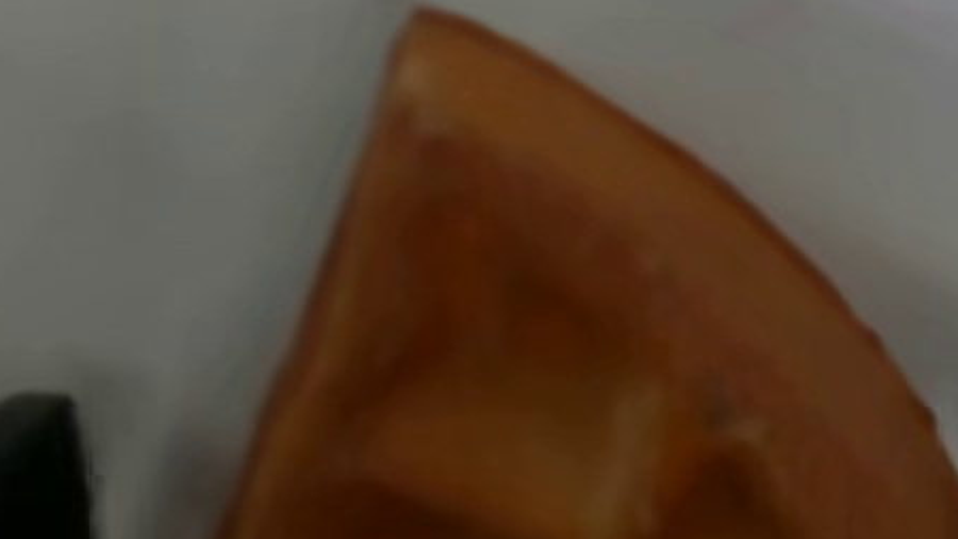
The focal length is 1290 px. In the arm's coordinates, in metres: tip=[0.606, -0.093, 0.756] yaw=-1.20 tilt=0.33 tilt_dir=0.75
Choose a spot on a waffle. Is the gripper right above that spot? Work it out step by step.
Waffle: pixel (588, 446)
Where the gripper would land: (597, 493)
Gap right in the picture ~ 0.001 m
Gap up in the picture ~ 0.010 m
Picture right, in the arm's axes = (cos(yaw), sin(yaw)) = (cos(-1.20), sin(-1.20)) = (0.362, -0.932)
Picture up, in the arm's axes = (-sin(yaw), cos(yaw)) = (0.932, 0.362)
Move = gap right * picture right + gap up * picture up = 0.001 * (0.362, -0.932) + 0.010 * (0.932, 0.362) = (0.010, 0.003) m
Target = tip + move = (0.606, -0.093) + (0.010, 0.003) = (0.616, -0.090) m
Length of the move = sqrt(0.010**2 + 0.003**2) = 0.010 m
Lined up (within 0.02 m)? 0.010 < 0.02, so yes
